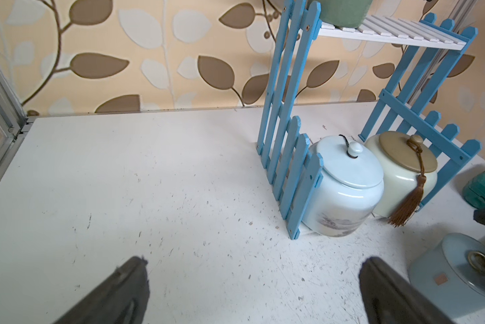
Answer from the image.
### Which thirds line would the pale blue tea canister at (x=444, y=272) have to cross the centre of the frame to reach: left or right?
left

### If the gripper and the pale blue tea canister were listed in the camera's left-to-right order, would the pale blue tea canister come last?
yes

